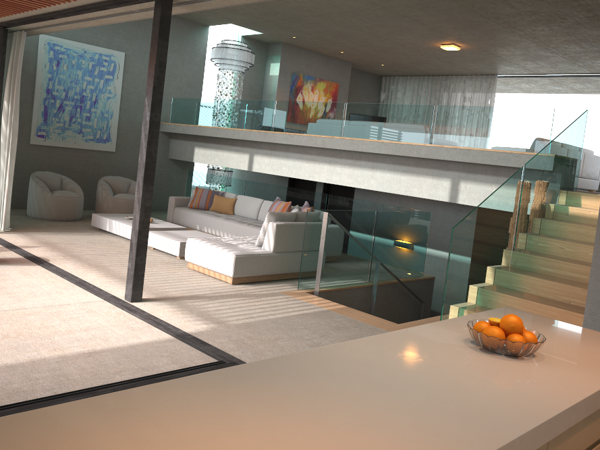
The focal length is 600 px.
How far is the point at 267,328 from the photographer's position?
555 cm

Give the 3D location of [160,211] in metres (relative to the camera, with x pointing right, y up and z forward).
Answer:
(-3.12, 0.31, 13.33)

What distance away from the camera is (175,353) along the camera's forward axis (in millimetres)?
4675

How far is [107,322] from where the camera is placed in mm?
5228

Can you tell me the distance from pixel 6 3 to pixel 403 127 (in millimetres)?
5384

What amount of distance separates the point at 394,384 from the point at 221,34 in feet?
42.8

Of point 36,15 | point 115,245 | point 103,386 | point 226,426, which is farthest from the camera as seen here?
point 115,245

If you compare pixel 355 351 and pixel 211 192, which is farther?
pixel 211 192

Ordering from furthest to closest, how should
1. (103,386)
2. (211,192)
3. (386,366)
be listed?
1. (211,192)
2. (103,386)
3. (386,366)

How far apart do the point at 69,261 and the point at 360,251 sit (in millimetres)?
3663

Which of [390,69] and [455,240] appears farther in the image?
[390,69]

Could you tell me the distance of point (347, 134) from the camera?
9501 mm

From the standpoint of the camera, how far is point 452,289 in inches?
220

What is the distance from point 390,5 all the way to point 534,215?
4.97 metres

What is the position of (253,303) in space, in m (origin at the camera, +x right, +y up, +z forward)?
(-0.49, -0.82, 6.37)

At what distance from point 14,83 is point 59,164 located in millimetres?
3105

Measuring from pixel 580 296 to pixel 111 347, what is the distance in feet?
13.6

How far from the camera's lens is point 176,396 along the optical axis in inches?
67.3

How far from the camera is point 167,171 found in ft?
43.6

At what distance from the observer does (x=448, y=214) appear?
33.5 feet

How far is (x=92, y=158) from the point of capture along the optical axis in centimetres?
1202

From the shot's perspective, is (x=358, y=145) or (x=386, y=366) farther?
(x=358, y=145)

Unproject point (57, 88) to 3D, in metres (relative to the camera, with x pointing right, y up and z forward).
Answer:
(-4.62, 2.60, 11.24)
